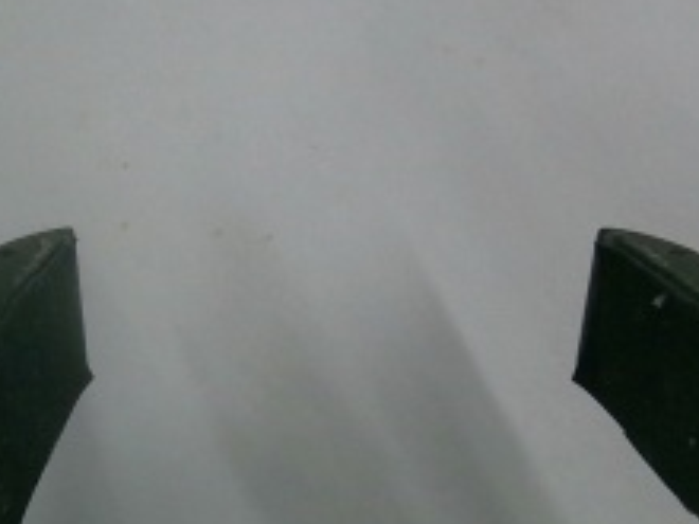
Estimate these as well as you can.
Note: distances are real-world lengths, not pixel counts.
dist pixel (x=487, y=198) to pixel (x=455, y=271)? ~0.7 inches
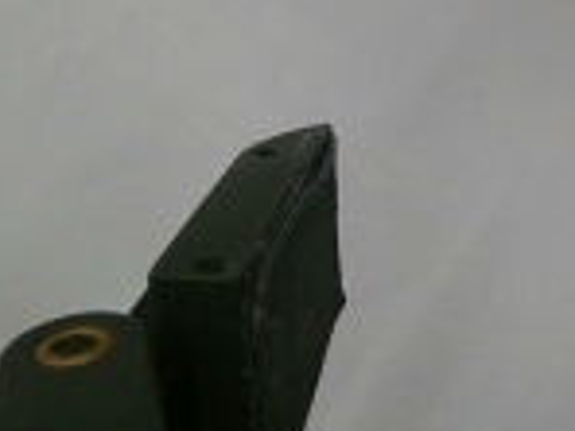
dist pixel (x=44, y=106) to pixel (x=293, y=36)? ~2.2 inches
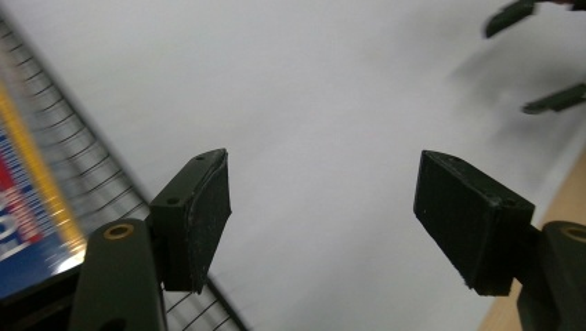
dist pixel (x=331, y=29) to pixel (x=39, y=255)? ~10.6 inches
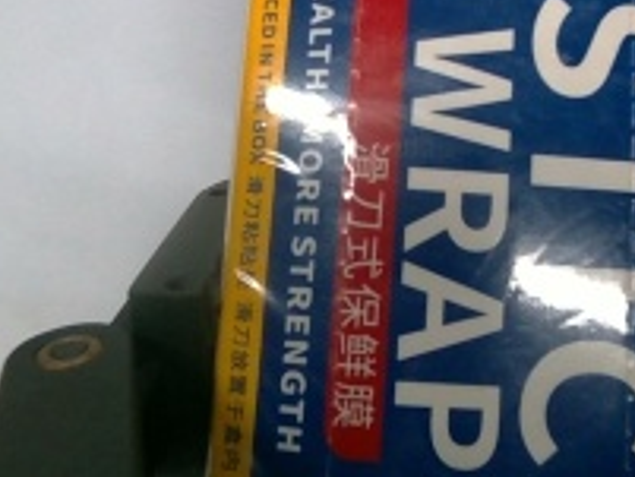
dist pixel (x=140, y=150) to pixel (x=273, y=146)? ~3.3 inches
